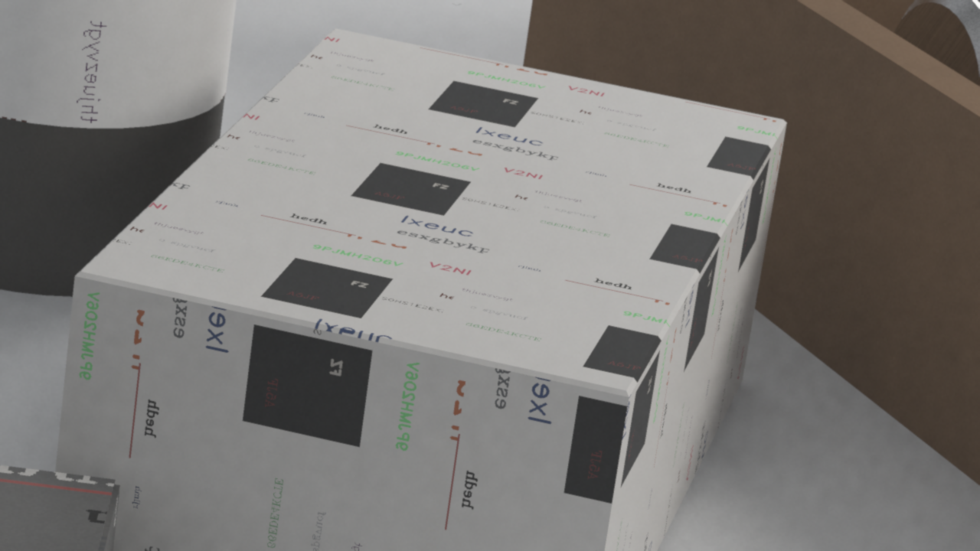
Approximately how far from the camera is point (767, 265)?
2.864 ft

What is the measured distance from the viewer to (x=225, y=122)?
3.124 ft

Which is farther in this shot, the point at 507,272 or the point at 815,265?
the point at 815,265

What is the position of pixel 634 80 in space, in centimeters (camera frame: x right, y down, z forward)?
(3.6, -4.8, 92.6)

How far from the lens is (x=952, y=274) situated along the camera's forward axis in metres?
0.804

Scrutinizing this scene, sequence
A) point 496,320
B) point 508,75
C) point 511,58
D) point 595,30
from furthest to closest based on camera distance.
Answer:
point 511,58
point 595,30
point 508,75
point 496,320

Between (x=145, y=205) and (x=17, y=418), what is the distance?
0.081 m

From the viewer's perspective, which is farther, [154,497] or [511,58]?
[511,58]

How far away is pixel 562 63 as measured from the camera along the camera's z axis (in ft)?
3.147

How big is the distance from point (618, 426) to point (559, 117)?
0.481ft

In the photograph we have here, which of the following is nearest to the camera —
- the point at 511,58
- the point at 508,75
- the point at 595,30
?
the point at 508,75

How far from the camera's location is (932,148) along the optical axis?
2.655 ft

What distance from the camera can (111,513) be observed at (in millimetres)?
667

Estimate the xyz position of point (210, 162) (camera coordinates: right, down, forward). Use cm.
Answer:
(-5.5, -2.2, 73.7)

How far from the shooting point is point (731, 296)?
0.779 metres

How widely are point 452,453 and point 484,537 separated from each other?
0.66 inches

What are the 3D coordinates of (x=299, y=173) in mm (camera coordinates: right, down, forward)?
(-38, -20, 738)

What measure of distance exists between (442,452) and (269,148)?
106mm

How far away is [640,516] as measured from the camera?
707mm

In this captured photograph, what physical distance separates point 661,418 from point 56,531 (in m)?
0.121

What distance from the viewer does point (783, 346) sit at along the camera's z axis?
85.9 cm

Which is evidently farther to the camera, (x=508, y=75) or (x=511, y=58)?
(x=511, y=58)
